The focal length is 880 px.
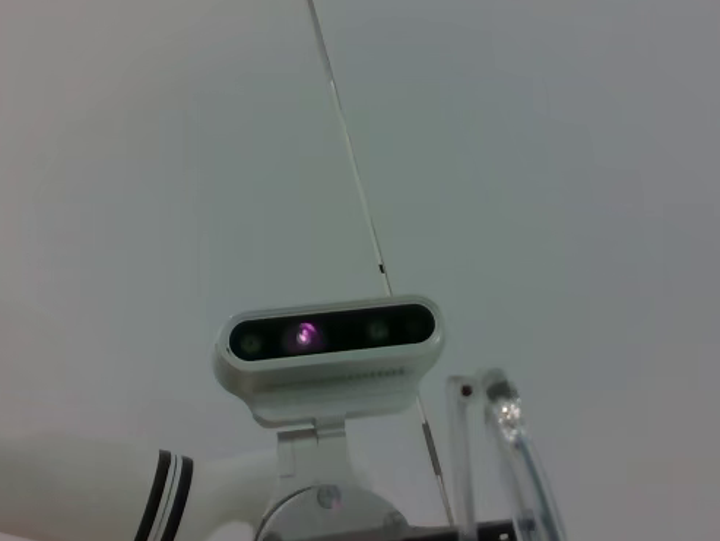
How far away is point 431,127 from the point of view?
28.81 inches

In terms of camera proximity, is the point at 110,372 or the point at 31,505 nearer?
the point at 31,505

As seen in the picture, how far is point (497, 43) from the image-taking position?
0.74 metres

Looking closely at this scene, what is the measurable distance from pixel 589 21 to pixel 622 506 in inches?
15.72

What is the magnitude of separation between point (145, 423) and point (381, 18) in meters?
0.38

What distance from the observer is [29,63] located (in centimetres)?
72.5

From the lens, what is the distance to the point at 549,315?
0.73 meters

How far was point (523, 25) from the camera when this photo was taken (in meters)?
0.74

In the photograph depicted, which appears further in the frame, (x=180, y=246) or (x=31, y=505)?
(x=180, y=246)

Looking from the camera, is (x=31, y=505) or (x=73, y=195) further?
(x=73, y=195)

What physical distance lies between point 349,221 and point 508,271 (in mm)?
137

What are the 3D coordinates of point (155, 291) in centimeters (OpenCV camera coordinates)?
(-16.7, 1.7, 72.0)

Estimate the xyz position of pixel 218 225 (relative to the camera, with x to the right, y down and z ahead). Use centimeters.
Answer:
(-11.6, -3.6, 72.3)

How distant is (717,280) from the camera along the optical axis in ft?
2.41

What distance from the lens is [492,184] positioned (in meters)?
0.73

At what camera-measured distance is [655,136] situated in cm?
73.9

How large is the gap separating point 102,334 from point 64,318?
0.03 m
